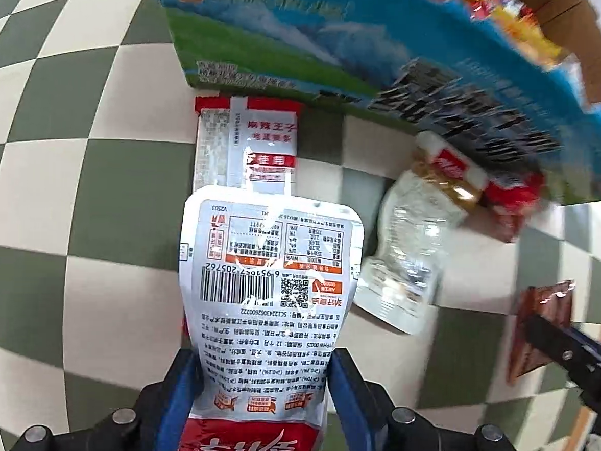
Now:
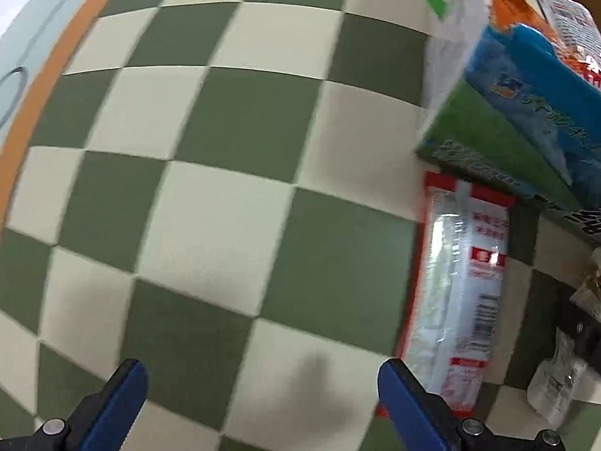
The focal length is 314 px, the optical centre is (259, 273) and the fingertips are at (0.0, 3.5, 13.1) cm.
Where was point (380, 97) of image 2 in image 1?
[163, 46]
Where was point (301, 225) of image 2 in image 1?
[92, 169]
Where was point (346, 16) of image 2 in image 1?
out of view
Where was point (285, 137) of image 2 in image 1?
[84, 101]
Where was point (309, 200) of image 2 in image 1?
[99, 147]
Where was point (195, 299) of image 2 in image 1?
[22, 250]
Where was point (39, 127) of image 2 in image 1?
out of view
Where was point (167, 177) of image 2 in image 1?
[4, 156]
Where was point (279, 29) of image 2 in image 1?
[93, 12]
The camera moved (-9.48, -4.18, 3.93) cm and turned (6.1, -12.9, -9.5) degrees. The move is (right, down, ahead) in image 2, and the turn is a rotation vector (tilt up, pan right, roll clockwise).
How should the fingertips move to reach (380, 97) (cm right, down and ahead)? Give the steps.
Same point in image 1: (163, 46)
Lens distortion: too large to triangulate
Depth by eye: about 14.1 cm
Right of the camera: about 6.5 cm
Down from the camera: about -9.5 cm
Offset = (right, down, depth) - fingertips = (6.5, -9.5, 14.1) - (0.0, 3.5, 13.1) = (6.5, -13.0, 1.0) cm
Between the fingers? no
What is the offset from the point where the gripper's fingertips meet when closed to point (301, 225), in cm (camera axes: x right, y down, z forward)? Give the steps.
Same point in image 1: (92, 169)
Lens distortion: too large to triangulate
Depth by eye: about 14.3 cm
Right of the camera = (x - centre x) * depth / focal length = (301 - 259) * 14.3 / 314 = 1.9 cm
Down from the camera = (y - centre y) * depth / focal length = (225 - 273) * 14.3 / 314 = -2.2 cm
Offset = (right, down, depth) - fingertips = (1.9, -2.2, 14.3) - (0.0, 3.5, 13.1) = (1.9, -5.7, 1.2) cm
Between the fingers? no
